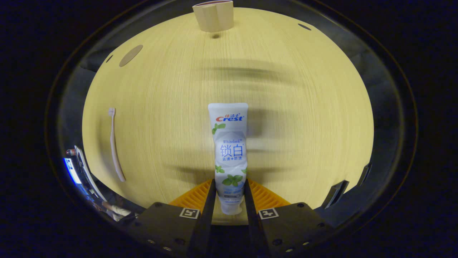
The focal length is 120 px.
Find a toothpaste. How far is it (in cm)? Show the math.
Position in the image: (228, 114)
Opposite edges: (215, 158), (246, 158)
Apparent size = 246 - 215 = 31 px
True size: about 3.2 cm
Distance = focal length * true size / apparent size = 120 * 3.2 / 31 = 12.4 cm
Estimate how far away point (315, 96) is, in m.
0.120
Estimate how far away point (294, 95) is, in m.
0.123
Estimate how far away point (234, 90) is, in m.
0.127
